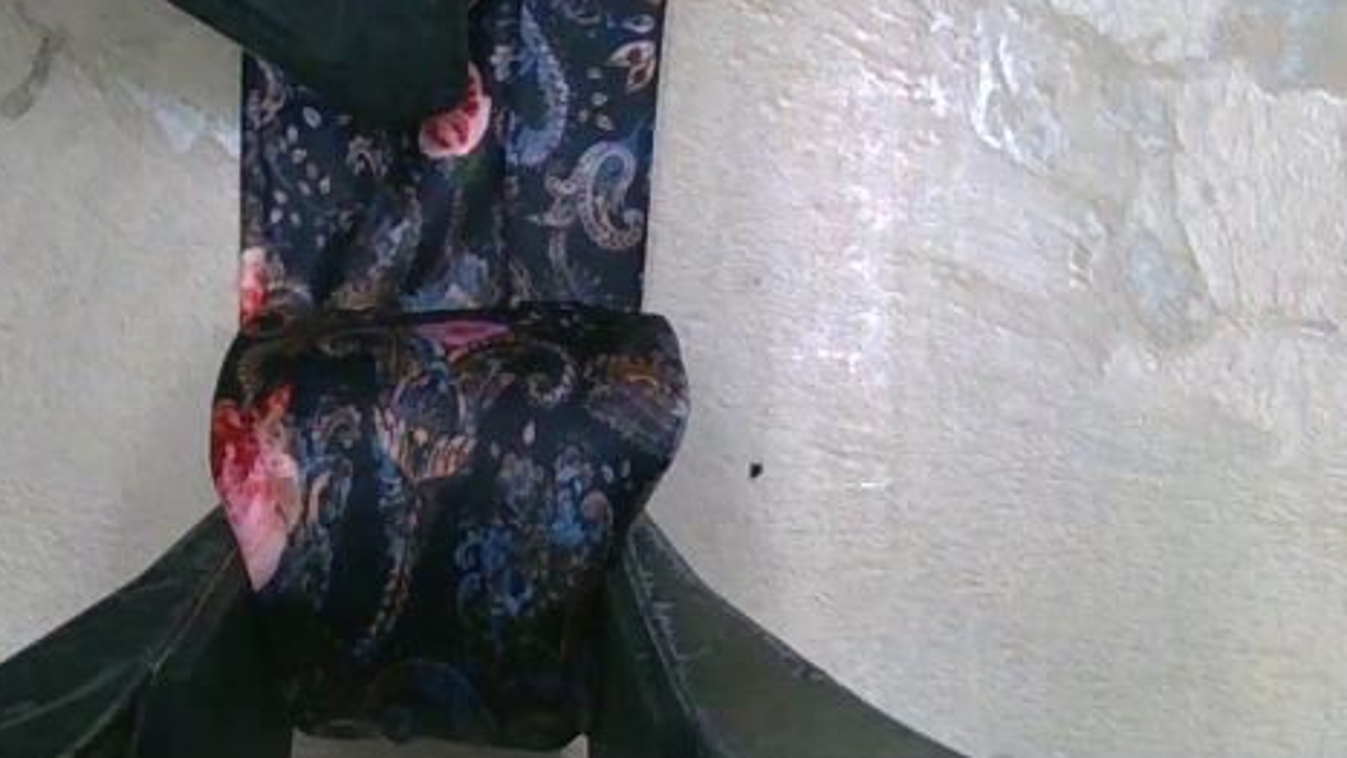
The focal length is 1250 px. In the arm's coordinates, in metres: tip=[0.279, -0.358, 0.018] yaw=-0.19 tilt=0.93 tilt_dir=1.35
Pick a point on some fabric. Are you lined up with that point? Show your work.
Fabric: at (452, 380)
Where the gripper would land, going straight down: (444, 503)
Gap right in the picture ~ 0.000 m
Gap up in the picture ~ 0.014 m
Picture right, in the arm's axes = (cos(yaw), sin(yaw)) = (cos(-0.19), sin(-0.19)) = (0.982, -0.189)
Picture up, in the arm's axes = (-sin(yaw), cos(yaw)) = (0.189, 0.982)
Move = gap right * picture right + gap up * picture up = 0.000 * (0.982, -0.189) + 0.014 * (0.189, 0.982) = (0.003, 0.014) m
Target = tip + move = (0.279, -0.358) + (0.003, 0.014) = (0.282, -0.344) m
Length of the move = sqrt(0.003**2 + 0.014**2) = 0.014 m
Lined up (within 0.02 m)? 0.014 < 0.02, so yes
